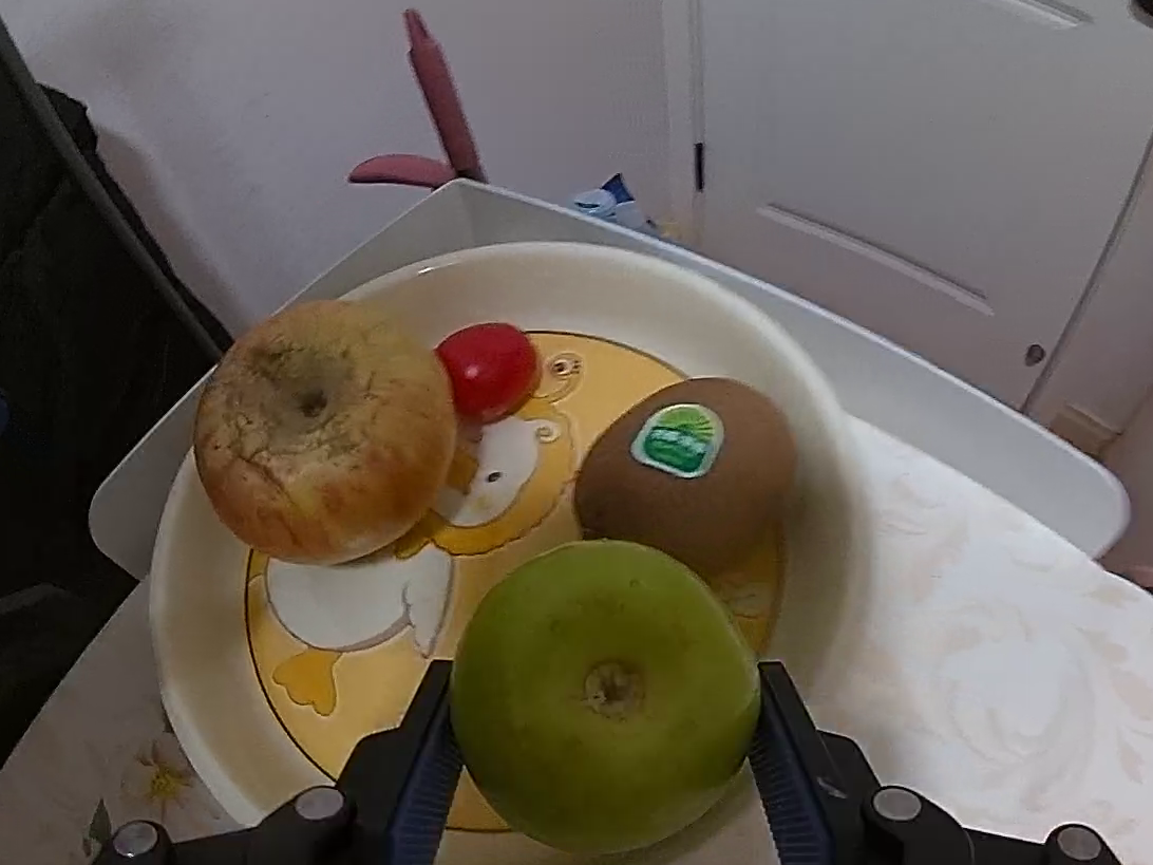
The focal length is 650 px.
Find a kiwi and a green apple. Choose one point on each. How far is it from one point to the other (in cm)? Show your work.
Kiwi: at (685, 470), depth ≈ 14.6 cm
Green apple: at (606, 692), depth ≈ 9.3 cm
Gap across the image ≈ 4.0 cm
Depth gap = 14.6 − 9.3 = 5.3 cm
Total distance = √(gap across the image² + depth gap²) = √(4.0² + 5.3²) = 6.6 cm
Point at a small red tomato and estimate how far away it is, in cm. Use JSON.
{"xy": [490, 370], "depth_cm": 18.7}
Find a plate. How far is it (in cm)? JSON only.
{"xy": [200, 671], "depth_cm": 14.5}
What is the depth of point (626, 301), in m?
0.202
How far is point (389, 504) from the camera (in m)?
0.148
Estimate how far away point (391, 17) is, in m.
0.526
